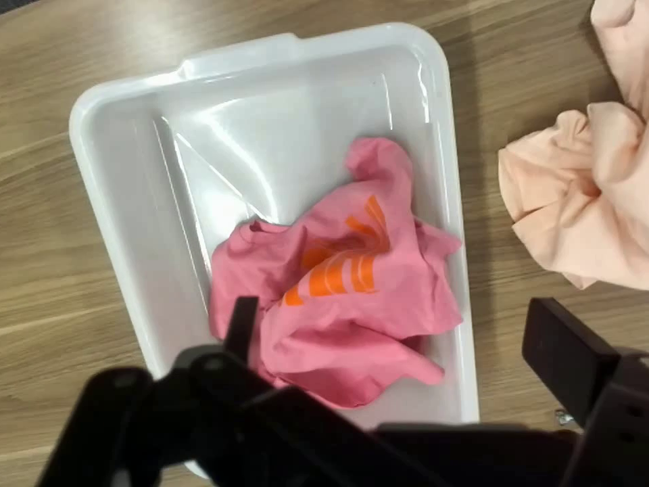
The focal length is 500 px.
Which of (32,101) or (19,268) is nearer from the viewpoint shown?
(32,101)

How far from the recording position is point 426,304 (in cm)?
36.9

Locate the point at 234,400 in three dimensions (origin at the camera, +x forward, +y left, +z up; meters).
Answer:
(0.100, 0.018, -0.032)

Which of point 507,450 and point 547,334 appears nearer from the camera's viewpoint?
point 507,450

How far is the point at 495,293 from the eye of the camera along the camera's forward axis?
19.35 inches

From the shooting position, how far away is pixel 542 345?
15.3 cm

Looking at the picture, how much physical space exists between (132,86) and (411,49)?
191 mm

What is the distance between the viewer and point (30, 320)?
0.537 meters

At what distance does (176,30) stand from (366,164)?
0.655 feet

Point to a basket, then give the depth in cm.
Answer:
(136,298), 40.5 cm

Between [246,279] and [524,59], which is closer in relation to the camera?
[524,59]

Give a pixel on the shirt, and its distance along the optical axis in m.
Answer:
(359,305), 0.394 m

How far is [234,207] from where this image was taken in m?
0.473

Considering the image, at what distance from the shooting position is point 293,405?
9.3 centimetres

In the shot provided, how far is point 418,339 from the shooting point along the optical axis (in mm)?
456

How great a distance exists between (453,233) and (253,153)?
0.198 metres

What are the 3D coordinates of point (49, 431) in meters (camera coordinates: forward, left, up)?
(0.593, 0.339, -0.231)

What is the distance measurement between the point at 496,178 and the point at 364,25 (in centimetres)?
17.6

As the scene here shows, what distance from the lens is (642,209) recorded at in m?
0.371
